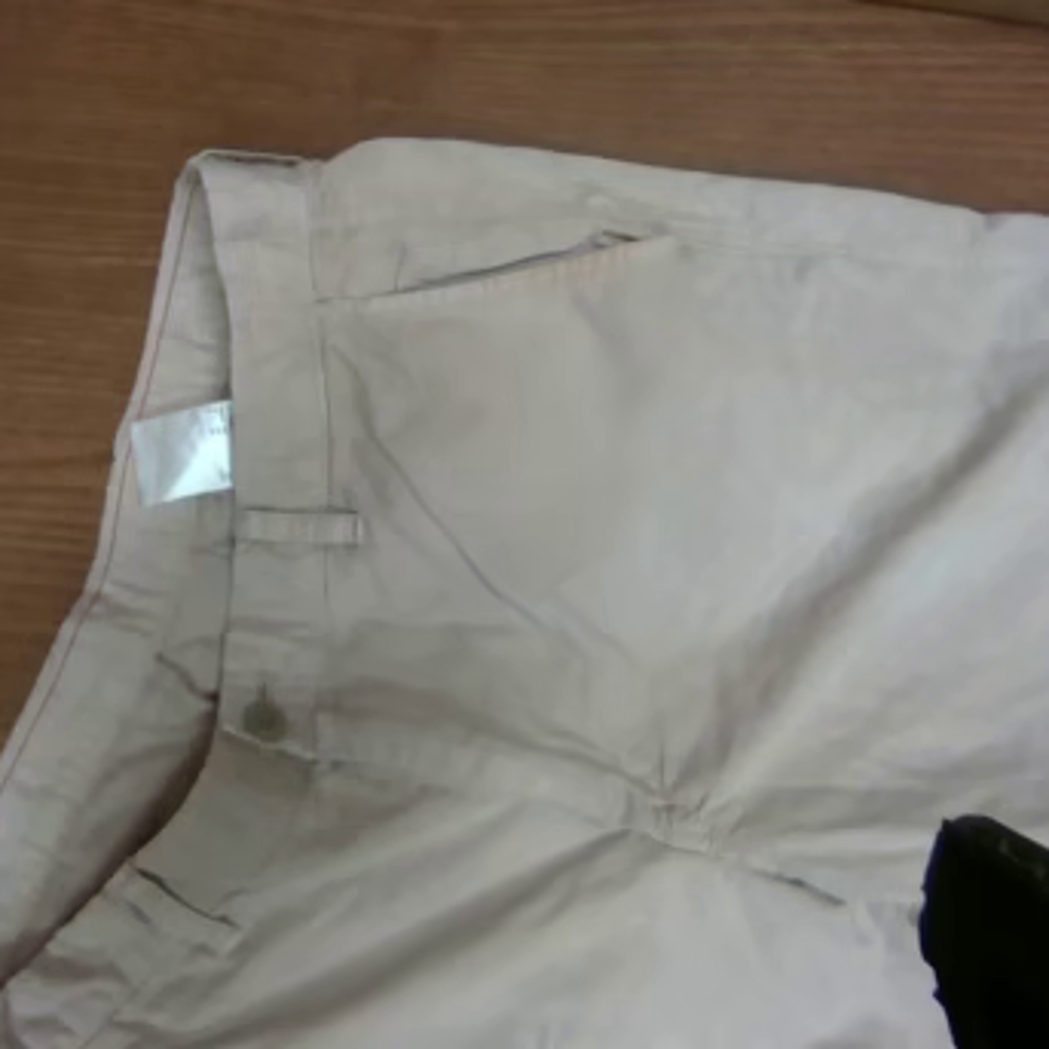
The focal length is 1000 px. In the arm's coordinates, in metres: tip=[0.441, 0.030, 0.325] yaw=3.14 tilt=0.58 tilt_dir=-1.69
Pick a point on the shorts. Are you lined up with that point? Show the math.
Shorts: at (766, 539)
Going straight down, the gripper lands at: (397, 672)
Gap right in the picture ≈ 0.162 m
Gap up in the picture ≈ 0.058 m
Picture right, in the arm's axes = (cos(yaw), sin(yaw)) = (cos(3.14), sin(3.14)) = (-1.000, 0.002)
Picture up, in the arm's axes = (-sin(yaw), cos(yaw)) = (-0.002, -1.000)
Move = gap right × picture right + gap up × picture up = 0.162 × (-1.000, 0.002) + 0.058 × (-0.002, -1.000) = (-0.162, -0.058) m
Goal = tip + move = (0.441, 0.030) + (-0.162, -0.058) = (0.279, -0.028) m
Length of the move = √((-0.162)² + (-0.058)²) = 0.172 m
Lined up (within 0.02 m)? 0.172 ≥ 0.02, so no
